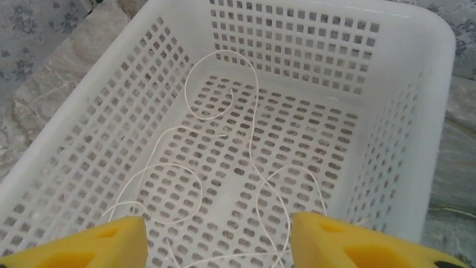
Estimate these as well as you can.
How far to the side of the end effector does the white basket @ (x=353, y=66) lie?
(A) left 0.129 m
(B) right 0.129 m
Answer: (B)
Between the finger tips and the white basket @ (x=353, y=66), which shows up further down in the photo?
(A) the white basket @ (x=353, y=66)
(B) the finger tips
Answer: (B)
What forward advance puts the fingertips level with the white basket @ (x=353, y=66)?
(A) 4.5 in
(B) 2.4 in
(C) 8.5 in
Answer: (C)
